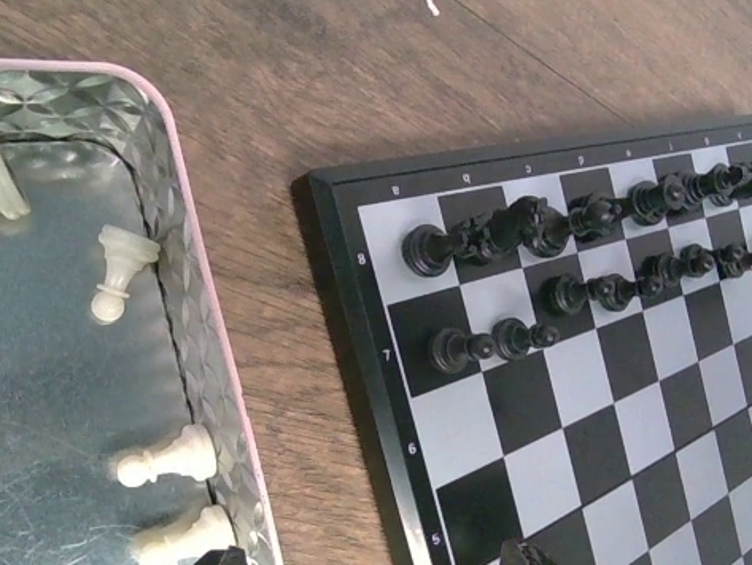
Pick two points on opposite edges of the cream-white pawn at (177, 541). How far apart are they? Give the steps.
True size ≈ 2.6 cm
Endpoints: (135, 558), (229, 522)
Apparent size = √((229 - 135)² + (558 - 522)²) = 101 px
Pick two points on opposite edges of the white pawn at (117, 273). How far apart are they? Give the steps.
True size ≈ 2.6 cm
Endpoints: (100, 321), (133, 233)
Apparent size = √((133 - 100)² + (321 - 233)²) = 94 px
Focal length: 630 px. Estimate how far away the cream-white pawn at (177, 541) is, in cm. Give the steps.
Depth = focal length × true size / apparent size = 630 × 2.6 / 101 = 16.2 cm
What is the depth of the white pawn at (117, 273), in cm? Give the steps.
Depth = focal length × true size / apparent size = 630 × 2.6 / 94 = 17.4 cm
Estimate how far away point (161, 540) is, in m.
0.169
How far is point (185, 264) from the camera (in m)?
0.151
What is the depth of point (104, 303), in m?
0.166
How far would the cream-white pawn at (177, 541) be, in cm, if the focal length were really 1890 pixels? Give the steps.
Depth = focal length × true size / apparent size = 1890 × 2.6 / 101 = 48.7 cm
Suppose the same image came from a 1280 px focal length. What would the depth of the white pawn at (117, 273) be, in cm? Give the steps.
Depth = focal length × true size / apparent size = 1280 × 2.6 / 94 = 35.4 cm
